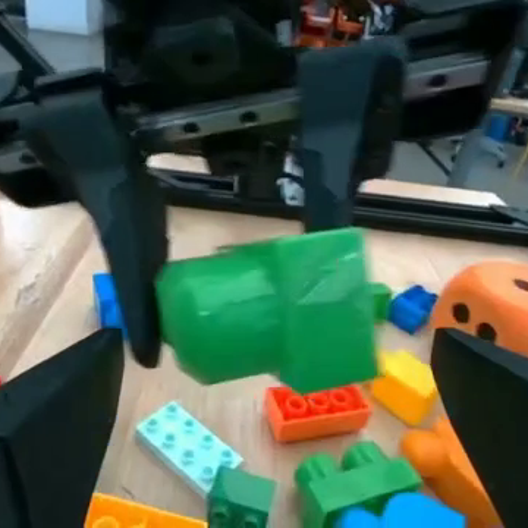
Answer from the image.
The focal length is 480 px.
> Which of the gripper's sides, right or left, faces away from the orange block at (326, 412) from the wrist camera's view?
left
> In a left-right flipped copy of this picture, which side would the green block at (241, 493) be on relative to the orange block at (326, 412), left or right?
right
